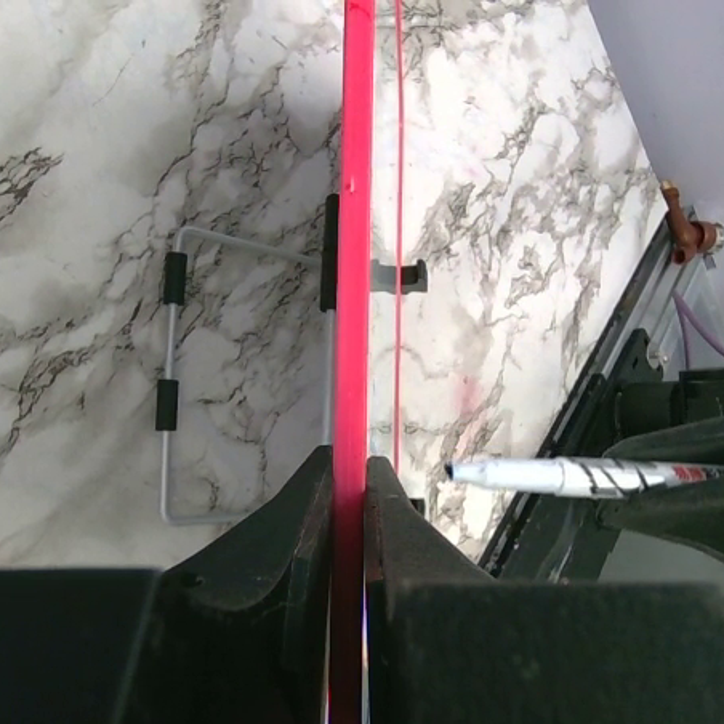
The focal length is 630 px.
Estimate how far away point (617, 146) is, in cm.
65.3
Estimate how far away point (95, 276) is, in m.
0.298
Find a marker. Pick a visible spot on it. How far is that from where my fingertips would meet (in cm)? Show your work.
Where the fingertips would meet: pixel (347, 471), depth ≈ 14.9 cm
Marker: pixel (577, 473), depth ≈ 16.3 cm
Forward = object depth − fingertip depth = 16.3 − 14.9 = 1.4 cm
Right of the fingertips ≈ 5.9 cm
Down from the fingertips ≈ 0.2 cm
Total distance = √(forward² + right² + down²) = √(1.4² + 5.9² + 0.2²) = 6.1 cm
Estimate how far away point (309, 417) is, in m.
0.378
